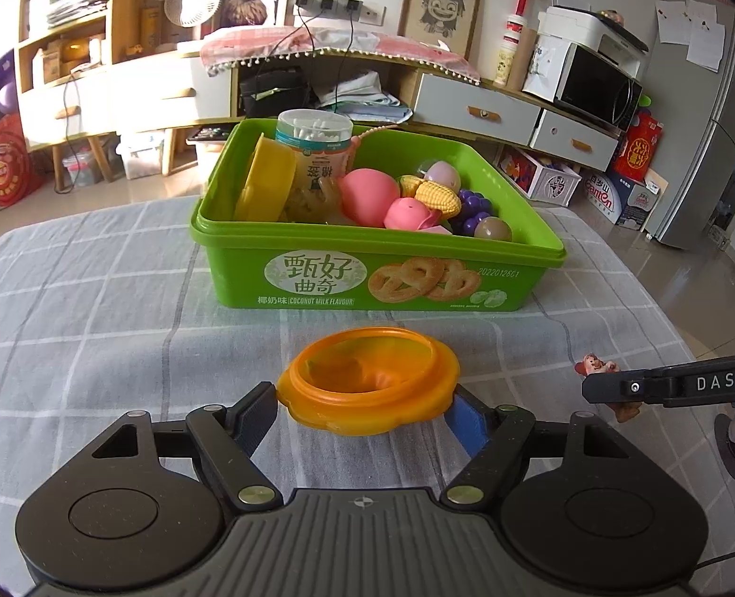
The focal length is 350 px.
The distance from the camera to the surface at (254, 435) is 11 centimeters.
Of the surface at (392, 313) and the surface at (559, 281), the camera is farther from the surface at (559, 281).
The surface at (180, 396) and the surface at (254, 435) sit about 9 centimeters from each other.
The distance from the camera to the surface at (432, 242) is 20 centimeters.
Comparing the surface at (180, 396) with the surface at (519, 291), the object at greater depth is the surface at (519, 291).
